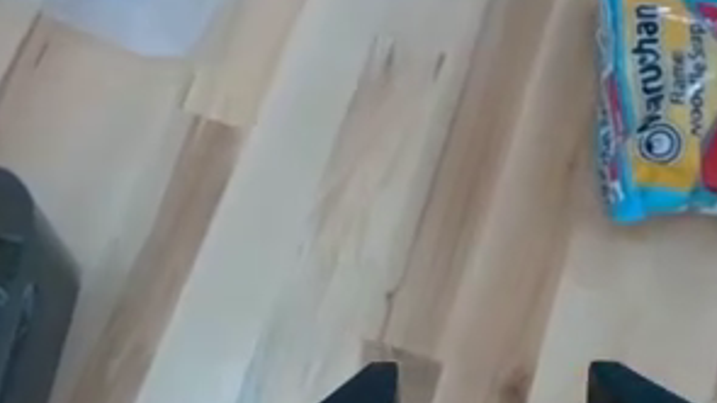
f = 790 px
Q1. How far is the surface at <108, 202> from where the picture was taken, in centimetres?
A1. 40.8

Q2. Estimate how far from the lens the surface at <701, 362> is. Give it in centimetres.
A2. 37.8

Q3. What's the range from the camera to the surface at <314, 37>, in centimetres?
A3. 44.4

